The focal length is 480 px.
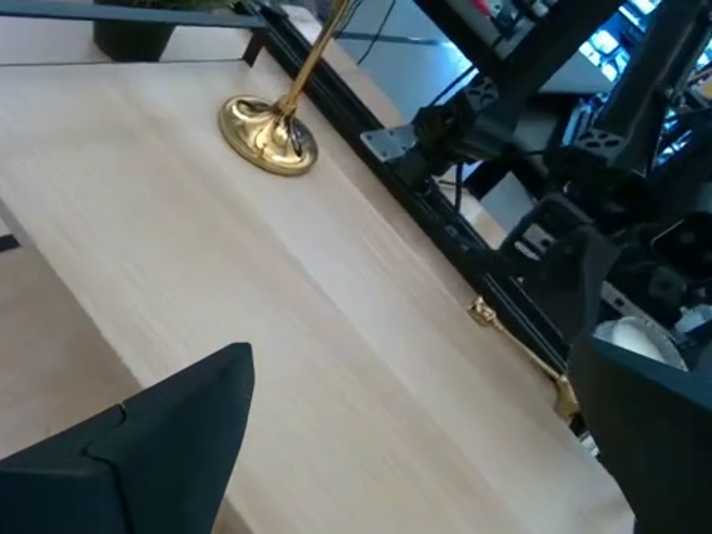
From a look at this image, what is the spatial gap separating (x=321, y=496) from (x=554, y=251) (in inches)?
8.35

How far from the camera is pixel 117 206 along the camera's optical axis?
22.2 cm

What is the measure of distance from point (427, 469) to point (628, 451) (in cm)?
16.0

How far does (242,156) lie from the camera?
28.9 centimetres

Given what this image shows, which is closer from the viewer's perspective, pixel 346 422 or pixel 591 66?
pixel 346 422

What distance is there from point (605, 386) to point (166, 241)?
19.5 centimetres

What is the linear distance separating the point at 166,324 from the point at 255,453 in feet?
0.21

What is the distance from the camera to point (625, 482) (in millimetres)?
87

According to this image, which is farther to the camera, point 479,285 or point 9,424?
point 479,285

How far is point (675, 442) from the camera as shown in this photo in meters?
0.07

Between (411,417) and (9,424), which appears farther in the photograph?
(9,424)

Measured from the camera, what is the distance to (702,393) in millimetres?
74

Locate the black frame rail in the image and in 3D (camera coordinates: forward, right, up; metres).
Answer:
(442, 236), at (0.614, 0.111, 0.039)

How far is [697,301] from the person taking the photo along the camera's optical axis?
317mm

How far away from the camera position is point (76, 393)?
304 millimetres

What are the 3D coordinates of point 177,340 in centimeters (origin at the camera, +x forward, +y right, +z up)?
(20.1, -7.4, -3.1)

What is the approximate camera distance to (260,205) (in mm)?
273

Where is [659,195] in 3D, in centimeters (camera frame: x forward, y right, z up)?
(35.8, 23.0, 5.4)
